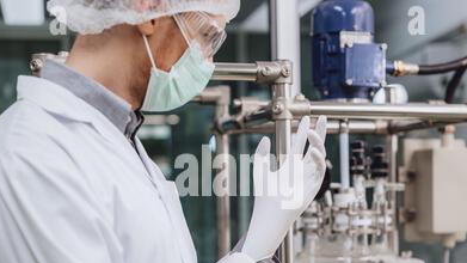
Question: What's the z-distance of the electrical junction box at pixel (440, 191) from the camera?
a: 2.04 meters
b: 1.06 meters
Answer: a

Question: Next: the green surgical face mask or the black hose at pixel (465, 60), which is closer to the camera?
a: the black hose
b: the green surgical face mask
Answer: b

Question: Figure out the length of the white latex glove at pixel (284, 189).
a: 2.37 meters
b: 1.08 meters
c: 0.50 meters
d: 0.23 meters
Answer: d

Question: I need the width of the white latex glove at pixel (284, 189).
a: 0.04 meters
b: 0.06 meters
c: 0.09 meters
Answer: c

